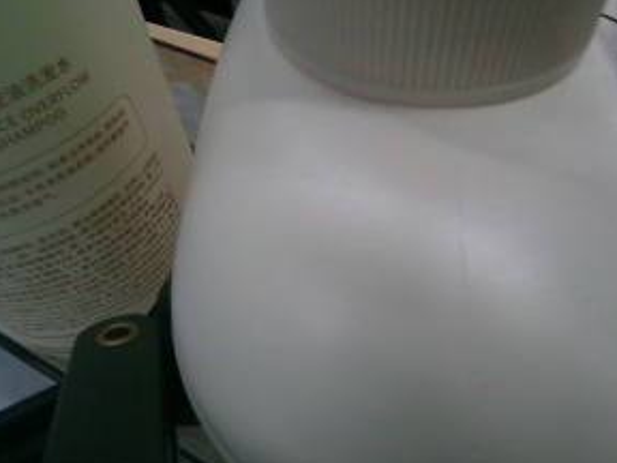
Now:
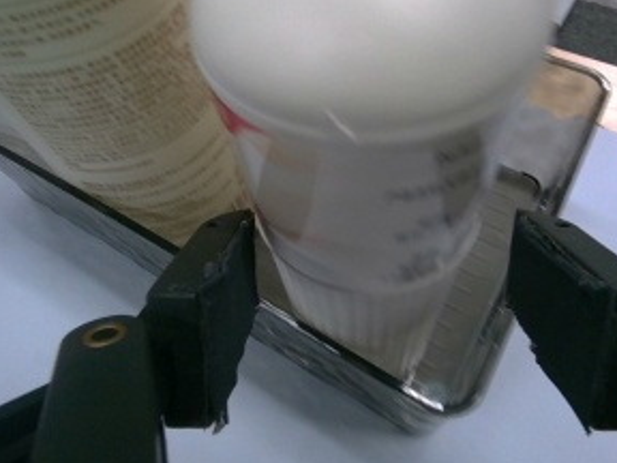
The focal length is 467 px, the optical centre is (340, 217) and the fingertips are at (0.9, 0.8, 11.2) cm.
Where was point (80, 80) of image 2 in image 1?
[29, 257]
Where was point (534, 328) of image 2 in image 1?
out of view
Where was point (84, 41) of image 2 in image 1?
[34, 217]
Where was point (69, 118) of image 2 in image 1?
[15, 294]
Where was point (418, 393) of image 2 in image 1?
out of view
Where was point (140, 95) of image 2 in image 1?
[104, 260]
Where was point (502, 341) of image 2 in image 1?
out of view
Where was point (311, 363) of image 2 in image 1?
out of view
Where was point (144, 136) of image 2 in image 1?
[109, 299]
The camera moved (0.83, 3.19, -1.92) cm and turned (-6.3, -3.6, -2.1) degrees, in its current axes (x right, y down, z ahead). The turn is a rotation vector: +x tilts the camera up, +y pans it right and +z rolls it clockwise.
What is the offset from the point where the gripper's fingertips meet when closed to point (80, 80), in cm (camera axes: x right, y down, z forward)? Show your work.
Same point in image 1: (29, 257)
Lens distortion: small
With the camera's turn undone = (29, 257) rotated by (6.3, 3.6, 2.1) degrees = (70, 195)
Parallax in y = 195 - 80 = 115 px
Pixels from centre = 195 - 217 = -22 px
Depth = (focal length * move down - pixels from centre * move ahead) / parallax = (467 * 3.19 - (-22) * (-1.92)) / 115 = (1489.73 - 42.24) / 115 = 1447.49 / 115 = 12.6 cm
Right of the camera = (x - centre x) * depth / focal length = (80 - 340) * 12.6 / 467 = -7.0 cm
Down from the camera = (y - centre y) * depth / focal length = (80 - 217) * 12.6 / 467 = -3.7 cm
Offset = (right, down, depth) - fingertips = (-7.0, -3.7, 12.6) - (0.9, 0.8, 11.2) = (-7.9, -4.5, 1.4) cm
Between the fingers? no
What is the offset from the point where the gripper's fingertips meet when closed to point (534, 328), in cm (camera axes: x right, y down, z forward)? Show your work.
Same point in image 1: out of view, so can't triangulate
Depth ≈ 9.1 cm
Right of the camera = (x - centre x) * depth / focal length = (534 - 340) * 9.1 / 467 = 3.8 cm
Down from the camera = (y - centre y) * depth / focal length = (328 - 217) * 9.1 / 467 = 2.2 cm
Offset = (right, down, depth) - fingertips = (3.8, 2.2, 9.1) - (0.9, 0.8, 11.2) = (2.9, 1.4, -2.1) cm
Between the fingers? maybe
